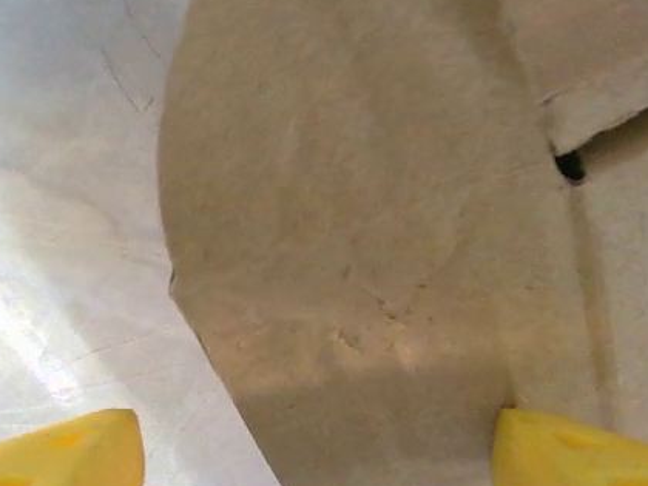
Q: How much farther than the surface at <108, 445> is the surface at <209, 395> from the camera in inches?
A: about 2 inches
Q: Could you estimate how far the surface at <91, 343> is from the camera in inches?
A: about 5 inches
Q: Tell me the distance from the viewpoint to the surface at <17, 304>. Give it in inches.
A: about 4 inches
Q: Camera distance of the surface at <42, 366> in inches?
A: about 5 inches
